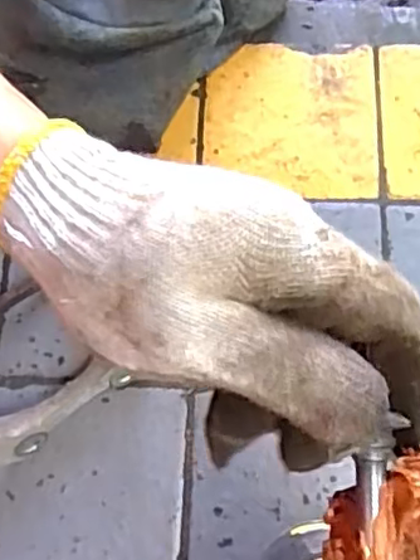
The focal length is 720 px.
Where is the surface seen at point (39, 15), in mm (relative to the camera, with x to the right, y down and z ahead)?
(-137, -213, 565)

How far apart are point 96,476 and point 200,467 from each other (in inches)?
3.06

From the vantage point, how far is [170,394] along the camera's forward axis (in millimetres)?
567

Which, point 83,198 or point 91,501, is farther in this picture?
point 91,501

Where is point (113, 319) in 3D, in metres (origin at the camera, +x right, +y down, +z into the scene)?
(-0.030, 0.011, 0.231)

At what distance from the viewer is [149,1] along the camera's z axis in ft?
1.822

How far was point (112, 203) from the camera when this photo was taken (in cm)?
23.4

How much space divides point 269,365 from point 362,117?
1.424 feet

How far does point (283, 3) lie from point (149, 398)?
1.241 feet

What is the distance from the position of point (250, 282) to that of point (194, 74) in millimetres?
402

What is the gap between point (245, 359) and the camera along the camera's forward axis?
0.226 m

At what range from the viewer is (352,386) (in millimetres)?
219

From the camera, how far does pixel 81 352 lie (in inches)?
22.67

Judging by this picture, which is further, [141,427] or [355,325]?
[141,427]

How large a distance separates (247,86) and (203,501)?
1.128ft

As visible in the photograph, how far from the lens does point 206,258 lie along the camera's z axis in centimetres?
22.2

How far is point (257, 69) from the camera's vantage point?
24.82 inches

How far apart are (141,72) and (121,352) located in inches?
16.08

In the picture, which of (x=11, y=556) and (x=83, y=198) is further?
(x=11, y=556)

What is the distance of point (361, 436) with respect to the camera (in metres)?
0.219

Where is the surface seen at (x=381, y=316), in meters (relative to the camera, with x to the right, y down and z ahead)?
(0.055, 0.011, 0.229)
